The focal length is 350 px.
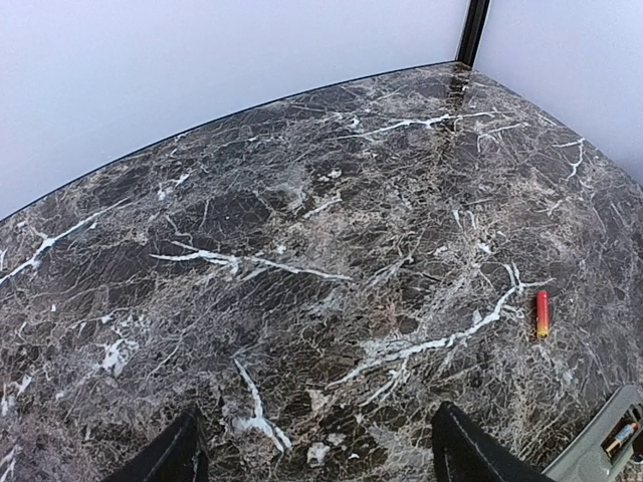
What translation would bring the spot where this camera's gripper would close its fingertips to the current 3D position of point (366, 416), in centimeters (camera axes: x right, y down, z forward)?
(3.2, 5.7, 10.8)

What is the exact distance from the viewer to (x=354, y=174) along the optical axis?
0.346m

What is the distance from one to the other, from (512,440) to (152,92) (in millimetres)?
499

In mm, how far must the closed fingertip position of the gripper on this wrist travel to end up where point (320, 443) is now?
119

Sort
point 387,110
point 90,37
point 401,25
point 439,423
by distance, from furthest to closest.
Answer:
1. point 401,25
2. point 387,110
3. point 90,37
4. point 439,423

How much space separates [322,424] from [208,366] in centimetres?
8.6

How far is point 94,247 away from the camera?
28.0 cm

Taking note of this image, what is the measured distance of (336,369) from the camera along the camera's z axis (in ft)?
0.725

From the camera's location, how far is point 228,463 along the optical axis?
178 millimetres

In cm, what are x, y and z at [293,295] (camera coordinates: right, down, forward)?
(-1.4, 4.0, 25.6)

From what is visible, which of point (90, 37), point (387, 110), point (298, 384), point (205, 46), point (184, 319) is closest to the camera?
point (298, 384)

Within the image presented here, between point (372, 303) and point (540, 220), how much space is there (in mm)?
219

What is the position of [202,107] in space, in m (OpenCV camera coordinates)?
(-0.148, -0.181, 0.422)

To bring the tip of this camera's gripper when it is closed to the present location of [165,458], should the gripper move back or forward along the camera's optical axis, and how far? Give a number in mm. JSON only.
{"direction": "back", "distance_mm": 29}

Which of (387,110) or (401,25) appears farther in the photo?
(401,25)

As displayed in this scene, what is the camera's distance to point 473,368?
21.9cm

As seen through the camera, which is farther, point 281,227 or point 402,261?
point 281,227

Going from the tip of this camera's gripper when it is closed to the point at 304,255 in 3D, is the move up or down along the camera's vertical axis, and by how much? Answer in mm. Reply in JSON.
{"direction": "up", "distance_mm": 44}

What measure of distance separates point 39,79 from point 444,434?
1.477ft

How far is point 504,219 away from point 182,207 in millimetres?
320

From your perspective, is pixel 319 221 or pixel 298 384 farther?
pixel 319 221

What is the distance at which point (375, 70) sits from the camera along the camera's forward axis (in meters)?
0.547

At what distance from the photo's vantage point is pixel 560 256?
0.932 feet

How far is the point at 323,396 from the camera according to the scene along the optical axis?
0.209 metres

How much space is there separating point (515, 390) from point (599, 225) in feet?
0.845

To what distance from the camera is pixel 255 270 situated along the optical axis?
0.270 m

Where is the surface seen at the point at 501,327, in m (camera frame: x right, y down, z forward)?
(0.149, 0.067, 0.238)
